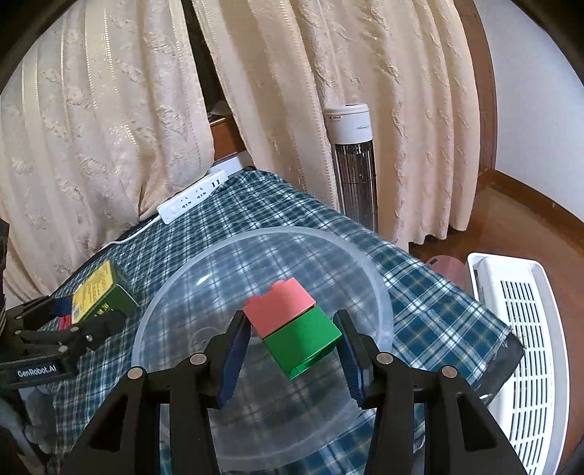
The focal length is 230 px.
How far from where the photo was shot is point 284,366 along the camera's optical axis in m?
0.088

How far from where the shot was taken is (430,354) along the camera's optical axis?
126 millimetres

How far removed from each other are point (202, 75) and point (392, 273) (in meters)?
0.653

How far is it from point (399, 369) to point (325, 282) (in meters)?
0.144

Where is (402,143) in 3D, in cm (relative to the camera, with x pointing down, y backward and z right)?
(-37.9, -62.0, 36.2)

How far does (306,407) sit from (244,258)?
18.0 centimetres

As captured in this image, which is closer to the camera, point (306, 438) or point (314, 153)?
point (306, 438)

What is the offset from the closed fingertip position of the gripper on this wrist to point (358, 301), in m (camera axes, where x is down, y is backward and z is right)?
(0.001, -0.055, 0.055)

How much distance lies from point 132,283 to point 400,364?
1.277 feet

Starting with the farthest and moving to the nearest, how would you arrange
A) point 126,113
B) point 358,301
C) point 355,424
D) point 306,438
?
point 126,113
point 358,301
point 355,424
point 306,438

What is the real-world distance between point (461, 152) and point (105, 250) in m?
1.512

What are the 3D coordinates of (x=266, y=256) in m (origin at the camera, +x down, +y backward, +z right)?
(-0.001, -0.261, -0.031)

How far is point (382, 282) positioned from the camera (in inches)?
6.04

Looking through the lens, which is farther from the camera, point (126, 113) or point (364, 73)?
point (364, 73)

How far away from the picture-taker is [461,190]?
0.938 m

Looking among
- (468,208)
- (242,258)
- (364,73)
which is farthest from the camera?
(468,208)

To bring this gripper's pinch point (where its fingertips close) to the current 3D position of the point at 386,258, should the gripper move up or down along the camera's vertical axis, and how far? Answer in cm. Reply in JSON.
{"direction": "up", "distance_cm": 3.5}

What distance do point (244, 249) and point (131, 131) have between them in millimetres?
457

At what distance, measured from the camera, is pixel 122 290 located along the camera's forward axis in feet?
0.448

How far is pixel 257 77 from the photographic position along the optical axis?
419 mm

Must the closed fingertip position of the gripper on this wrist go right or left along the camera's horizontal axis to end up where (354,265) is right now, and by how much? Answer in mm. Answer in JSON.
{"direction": "right", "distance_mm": 49}

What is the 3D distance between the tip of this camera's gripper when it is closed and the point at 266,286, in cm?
10.3

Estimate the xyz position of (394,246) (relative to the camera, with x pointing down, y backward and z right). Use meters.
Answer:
(-0.011, -0.220, 0.106)

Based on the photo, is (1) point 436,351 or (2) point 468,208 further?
(2) point 468,208

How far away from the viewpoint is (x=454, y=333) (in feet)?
0.425

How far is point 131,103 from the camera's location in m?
0.339

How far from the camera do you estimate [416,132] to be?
0.695 metres
